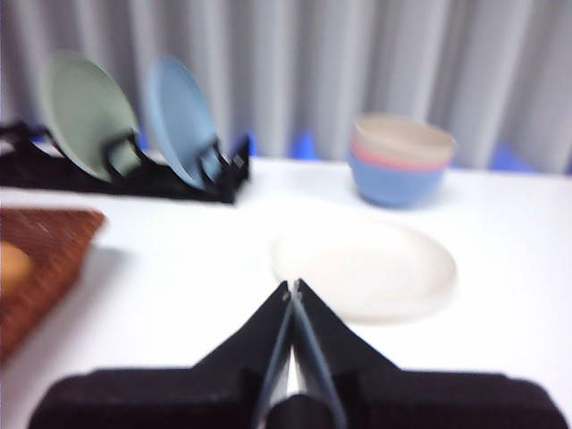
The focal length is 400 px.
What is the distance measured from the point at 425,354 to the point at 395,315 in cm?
4.0

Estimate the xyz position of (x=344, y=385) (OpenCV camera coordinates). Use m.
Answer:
(0.008, 0.028, 0.067)

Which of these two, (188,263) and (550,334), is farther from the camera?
(188,263)

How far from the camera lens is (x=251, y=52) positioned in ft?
2.421

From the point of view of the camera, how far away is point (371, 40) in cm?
71.1

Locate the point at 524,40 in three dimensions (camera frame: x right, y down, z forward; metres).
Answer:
(0.391, -0.292, 0.684)

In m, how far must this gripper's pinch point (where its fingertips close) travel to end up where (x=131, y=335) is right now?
0.279

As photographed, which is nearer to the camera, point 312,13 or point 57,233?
point 57,233

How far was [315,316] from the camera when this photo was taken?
10.3cm

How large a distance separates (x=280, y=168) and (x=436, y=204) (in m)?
0.289

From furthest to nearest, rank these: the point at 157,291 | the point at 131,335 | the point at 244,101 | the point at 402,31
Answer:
the point at 244,101 > the point at 402,31 > the point at 157,291 > the point at 131,335

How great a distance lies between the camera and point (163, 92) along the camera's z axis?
1.890ft

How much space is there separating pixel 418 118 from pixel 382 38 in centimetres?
15.7

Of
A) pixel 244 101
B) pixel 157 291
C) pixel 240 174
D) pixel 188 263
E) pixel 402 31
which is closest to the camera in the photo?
pixel 157 291

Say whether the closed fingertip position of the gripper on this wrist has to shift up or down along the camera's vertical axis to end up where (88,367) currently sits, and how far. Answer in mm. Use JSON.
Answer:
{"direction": "down", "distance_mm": 98}

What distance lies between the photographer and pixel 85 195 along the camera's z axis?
0.611 metres

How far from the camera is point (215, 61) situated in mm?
719

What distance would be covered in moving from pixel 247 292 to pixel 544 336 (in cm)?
29.1

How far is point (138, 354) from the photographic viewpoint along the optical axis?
340 mm

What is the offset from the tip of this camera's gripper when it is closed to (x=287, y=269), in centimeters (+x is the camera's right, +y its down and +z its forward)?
(-0.6, 3.6, 31.2)

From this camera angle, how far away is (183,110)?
63.9 centimetres

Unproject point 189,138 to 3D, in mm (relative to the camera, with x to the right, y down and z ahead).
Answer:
(-166, -119, 643)

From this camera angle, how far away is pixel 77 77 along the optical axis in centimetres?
61.0

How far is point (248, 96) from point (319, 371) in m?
0.751

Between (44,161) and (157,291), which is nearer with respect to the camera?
(157,291)

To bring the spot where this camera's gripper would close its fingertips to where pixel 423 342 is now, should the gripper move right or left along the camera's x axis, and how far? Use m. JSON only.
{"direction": "right", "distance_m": 0.118}

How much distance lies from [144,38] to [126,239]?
1.330ft
